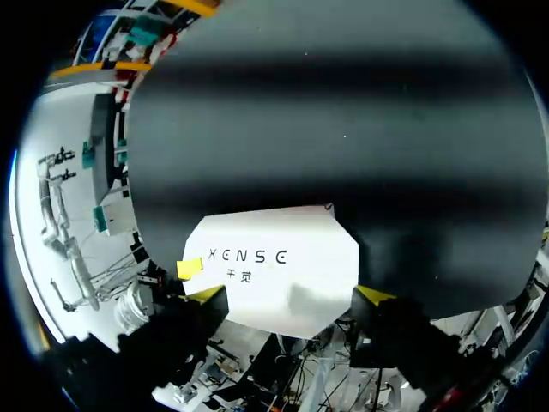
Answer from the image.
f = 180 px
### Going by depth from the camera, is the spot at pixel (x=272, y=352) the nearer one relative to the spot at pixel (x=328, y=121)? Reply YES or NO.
NO

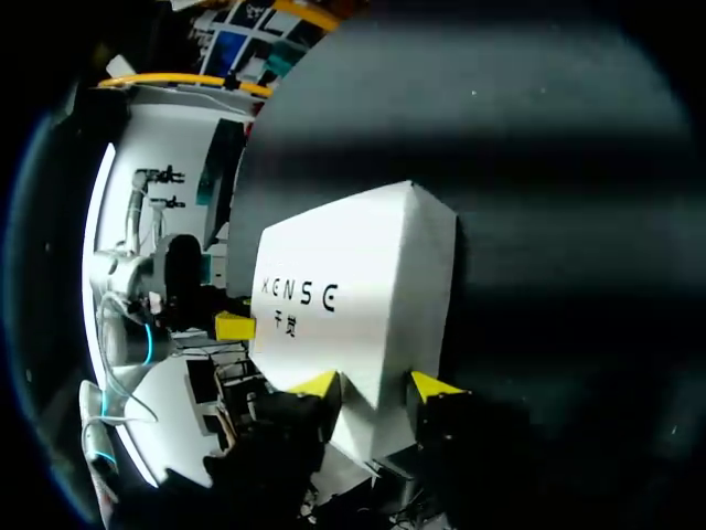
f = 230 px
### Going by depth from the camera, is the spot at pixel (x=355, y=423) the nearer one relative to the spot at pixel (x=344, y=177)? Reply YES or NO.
YES

